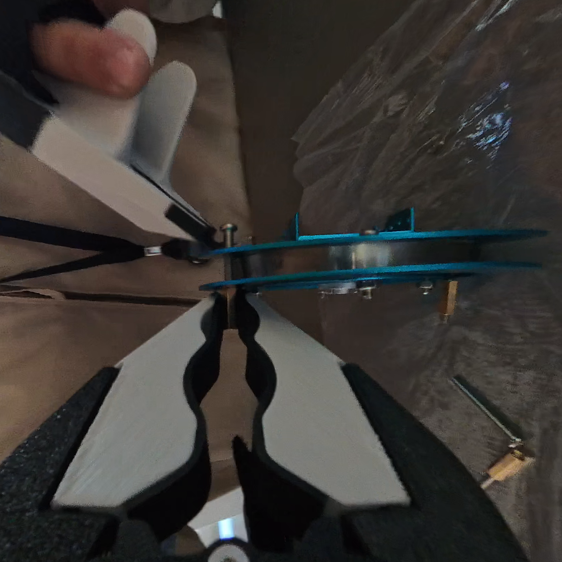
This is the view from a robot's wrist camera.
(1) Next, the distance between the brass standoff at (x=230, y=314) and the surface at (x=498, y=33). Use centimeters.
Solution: approx 15.2 centimetres
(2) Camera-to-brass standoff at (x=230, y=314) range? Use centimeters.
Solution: Its depth is about 13.5 centimetres.
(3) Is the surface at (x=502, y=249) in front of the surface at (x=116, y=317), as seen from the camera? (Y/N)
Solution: Y
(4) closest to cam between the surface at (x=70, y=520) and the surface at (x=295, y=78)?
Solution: The closer one is the surface at (x=70, y=520).
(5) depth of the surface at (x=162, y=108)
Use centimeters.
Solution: About 16.1 centimetres.
